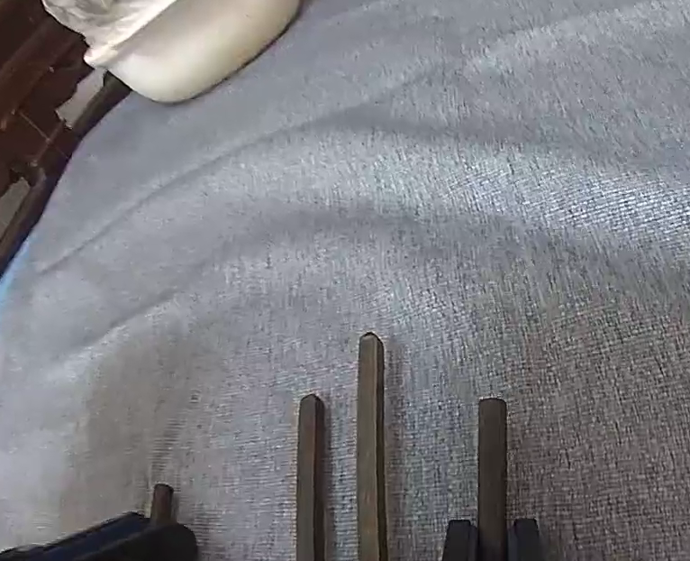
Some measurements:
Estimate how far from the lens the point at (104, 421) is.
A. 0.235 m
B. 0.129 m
A
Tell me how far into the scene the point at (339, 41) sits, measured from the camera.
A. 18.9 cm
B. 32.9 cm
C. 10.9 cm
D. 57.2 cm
B
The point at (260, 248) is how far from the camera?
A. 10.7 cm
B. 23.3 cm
B
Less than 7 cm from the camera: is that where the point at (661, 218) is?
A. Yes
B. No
B
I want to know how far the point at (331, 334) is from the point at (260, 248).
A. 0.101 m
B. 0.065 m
B
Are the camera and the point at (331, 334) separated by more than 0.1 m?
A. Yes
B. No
A
